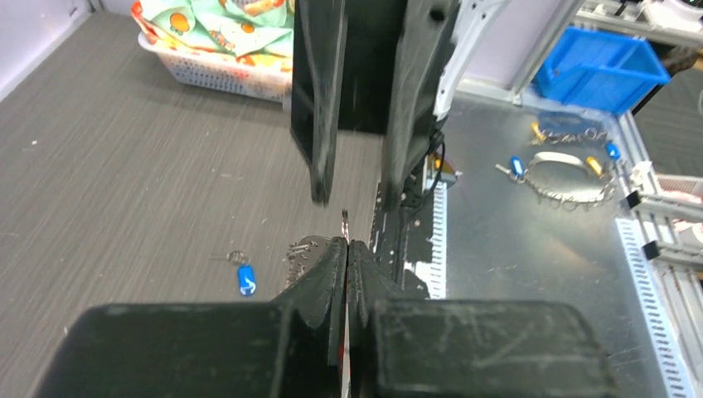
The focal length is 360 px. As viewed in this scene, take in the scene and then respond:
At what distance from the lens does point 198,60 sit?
64.2 centimetres

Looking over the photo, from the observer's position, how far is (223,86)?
2.328 ft

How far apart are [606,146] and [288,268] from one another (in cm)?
74.6

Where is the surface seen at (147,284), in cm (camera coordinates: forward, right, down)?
(50.6, -29.0, 11.9)

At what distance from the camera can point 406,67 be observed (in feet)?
0.452

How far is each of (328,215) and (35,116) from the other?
558mm

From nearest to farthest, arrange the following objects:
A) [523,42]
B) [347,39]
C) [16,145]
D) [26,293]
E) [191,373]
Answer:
[191,373]
[347,39]
[26,293]
[16,145]
[523,42]

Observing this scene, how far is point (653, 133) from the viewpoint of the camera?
2.228m

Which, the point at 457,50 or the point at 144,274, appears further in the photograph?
the point at 144,274

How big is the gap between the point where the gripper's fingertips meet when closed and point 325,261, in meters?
0.036

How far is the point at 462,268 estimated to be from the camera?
58.5 cm

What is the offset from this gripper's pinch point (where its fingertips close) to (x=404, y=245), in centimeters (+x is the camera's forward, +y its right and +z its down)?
(44.3, 9.1, 5.6)

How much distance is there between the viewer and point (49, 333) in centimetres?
45.7

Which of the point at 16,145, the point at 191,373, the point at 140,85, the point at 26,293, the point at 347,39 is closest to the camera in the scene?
the point at 191,373

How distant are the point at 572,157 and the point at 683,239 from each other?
246 millimetres

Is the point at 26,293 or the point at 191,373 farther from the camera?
the point at 26,293

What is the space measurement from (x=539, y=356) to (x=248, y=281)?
0.528m

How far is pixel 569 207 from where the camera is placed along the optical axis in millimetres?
683

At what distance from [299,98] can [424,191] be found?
50.9 cm

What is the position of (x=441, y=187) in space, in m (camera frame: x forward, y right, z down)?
(0.669, 0.169, -0.025)

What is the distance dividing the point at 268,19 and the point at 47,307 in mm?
645

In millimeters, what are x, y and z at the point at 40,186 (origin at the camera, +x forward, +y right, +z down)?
(565, -497, -24)

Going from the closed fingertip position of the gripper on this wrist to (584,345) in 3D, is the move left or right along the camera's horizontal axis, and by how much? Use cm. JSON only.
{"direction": "right", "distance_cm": 2.4}

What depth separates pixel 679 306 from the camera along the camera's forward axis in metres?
0.599

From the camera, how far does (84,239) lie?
1.734 ft

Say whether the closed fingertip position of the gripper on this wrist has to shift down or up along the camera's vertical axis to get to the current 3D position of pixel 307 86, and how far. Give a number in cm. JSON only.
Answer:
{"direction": "up", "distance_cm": 7.1}
